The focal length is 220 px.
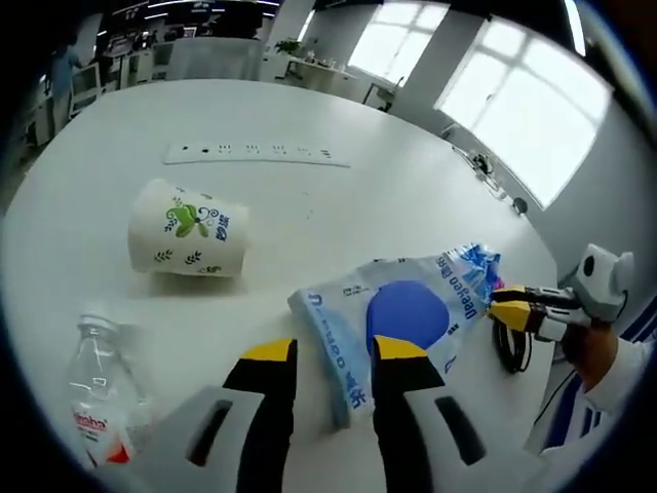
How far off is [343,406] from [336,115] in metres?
0.644

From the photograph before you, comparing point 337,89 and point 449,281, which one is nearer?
point 449,281

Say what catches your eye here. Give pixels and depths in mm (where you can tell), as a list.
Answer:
- cup (188,229): 110 mm
- pale blue packet (395,329): 172 mm
- clear bottle (103,395)

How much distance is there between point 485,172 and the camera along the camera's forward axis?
1.232 m

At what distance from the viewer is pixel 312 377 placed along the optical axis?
0.134 m

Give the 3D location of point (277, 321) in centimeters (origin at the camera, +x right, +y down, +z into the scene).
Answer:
(-4.3, 5.9, 15.2)

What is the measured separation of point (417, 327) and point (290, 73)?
191.15 inches

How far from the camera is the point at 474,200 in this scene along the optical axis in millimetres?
569

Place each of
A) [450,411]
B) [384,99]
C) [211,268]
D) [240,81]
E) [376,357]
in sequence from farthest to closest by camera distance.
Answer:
[384,99] → [240,81] → [211,268] → [376,357] → [450,411]

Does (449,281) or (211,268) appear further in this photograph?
(449,281)

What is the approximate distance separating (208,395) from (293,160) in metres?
0.304

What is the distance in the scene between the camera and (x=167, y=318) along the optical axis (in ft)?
0.380

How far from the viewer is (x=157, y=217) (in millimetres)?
99

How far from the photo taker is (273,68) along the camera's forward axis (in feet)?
6.757

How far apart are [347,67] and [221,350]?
466.5 centimetres

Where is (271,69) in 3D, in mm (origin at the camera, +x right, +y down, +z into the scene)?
(-824, -2276, 2054)

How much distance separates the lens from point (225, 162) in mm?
244

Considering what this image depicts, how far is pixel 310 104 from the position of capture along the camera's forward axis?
0.549 metres
